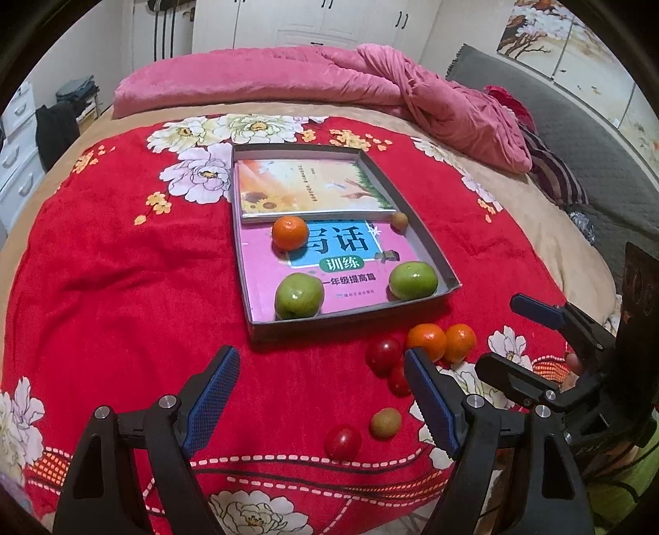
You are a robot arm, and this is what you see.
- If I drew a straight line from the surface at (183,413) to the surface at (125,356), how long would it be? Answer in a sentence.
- The vector from the surface at (183,413) to the surface at (125,356) has a length of 16.3 cm.
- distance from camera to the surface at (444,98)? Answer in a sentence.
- The surface at (444,98) lies at roughly 52.6 cm from the camera.
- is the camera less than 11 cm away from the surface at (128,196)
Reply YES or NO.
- NO
